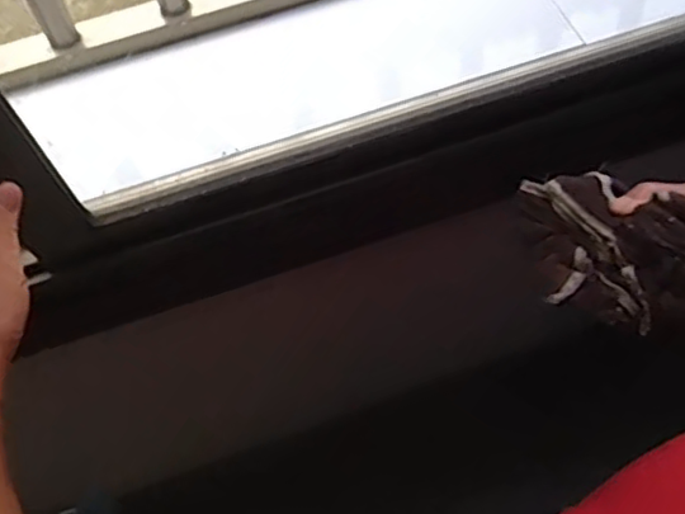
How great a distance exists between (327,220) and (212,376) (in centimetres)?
59.0

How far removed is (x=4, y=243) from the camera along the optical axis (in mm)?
435

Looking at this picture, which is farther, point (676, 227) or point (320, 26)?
point (320, 26)

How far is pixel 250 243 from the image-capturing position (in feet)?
2.194

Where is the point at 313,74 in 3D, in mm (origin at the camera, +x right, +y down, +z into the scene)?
(-30, -192, 805)

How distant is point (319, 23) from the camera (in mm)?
787

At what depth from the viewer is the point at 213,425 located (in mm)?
1256

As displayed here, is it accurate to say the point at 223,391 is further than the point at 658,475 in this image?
Yes

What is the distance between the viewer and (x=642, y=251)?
1.744 ft

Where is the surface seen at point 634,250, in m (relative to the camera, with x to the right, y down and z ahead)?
(0.203, -0.004, 0.533)

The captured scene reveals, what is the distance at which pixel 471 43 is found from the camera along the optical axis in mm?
801

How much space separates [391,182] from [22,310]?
0.351 metres

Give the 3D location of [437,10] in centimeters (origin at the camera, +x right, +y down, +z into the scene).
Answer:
(9.8, -25.6, 79.8)

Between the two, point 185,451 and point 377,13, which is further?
point 185,451

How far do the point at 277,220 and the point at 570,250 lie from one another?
9.66 inches

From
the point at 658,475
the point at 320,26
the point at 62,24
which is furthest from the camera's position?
the point at 320,26

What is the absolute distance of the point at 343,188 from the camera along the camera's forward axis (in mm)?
663

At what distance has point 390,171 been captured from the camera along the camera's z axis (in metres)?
0.663

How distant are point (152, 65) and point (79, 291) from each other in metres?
0.243

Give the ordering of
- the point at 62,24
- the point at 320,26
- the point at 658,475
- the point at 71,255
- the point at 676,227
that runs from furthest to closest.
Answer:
the point at 320,26 > the point at 62,24 > the point at 71,255 > the point at 676,227 > the point at 658,475

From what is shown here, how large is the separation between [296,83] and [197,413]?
62.8cm

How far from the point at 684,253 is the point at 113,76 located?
54.2 cm

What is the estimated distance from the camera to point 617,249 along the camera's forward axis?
0.539 m
